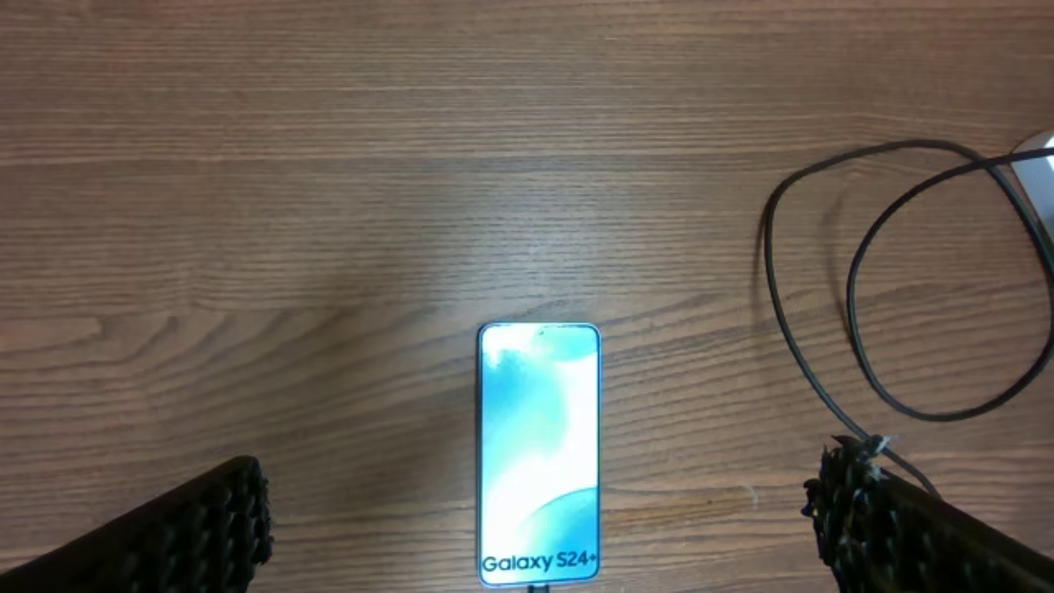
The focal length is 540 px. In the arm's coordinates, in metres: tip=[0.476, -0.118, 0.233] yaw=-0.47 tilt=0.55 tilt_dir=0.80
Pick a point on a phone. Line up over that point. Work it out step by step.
Phone: pixel (539, 356)
Spot straight below the gripper: (457, 376)
Offset right in the image ≈ 0.048 m
Offset up in the image ≈ 0.013 m
Image right, in the arm's axes = (cos(yaw), sin(yaw)) = (cos(-0.47), sin(-0.47)) = (0.892, -0.453)
Image up, in the arm's axes = (-sin(yaw), cos(yaw)) = (0.453, 0.892)
Move = offset right × image right + offset up × image up = 0.048 × (0.892, -0.453) + 0.013 × (0.453, 0.892) = (0.049, -0.010) m
Target = tip + move = (0.476, -0.118) + (0.049, -0.010) = (0.525, -0.128) m
Distance to move = √(0.049² + (-0.010)²) = 0.050 m
Lined up already (within 0.02 m)? 0.050 ≥ 0.02, so no
